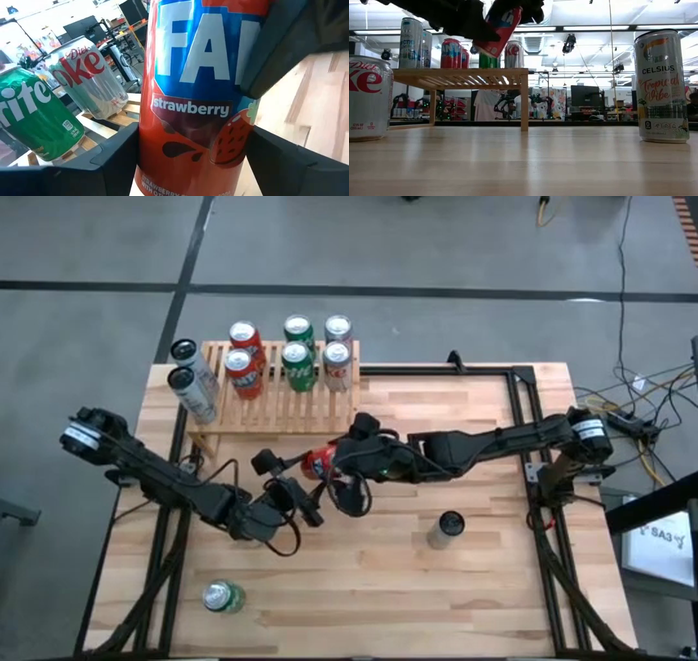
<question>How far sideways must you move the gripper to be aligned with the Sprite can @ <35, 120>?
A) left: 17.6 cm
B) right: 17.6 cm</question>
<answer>A) left: 17.6 cm</answer>
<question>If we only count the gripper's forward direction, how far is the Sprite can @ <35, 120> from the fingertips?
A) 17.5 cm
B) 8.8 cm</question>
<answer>B) 8.8 cm</answer>
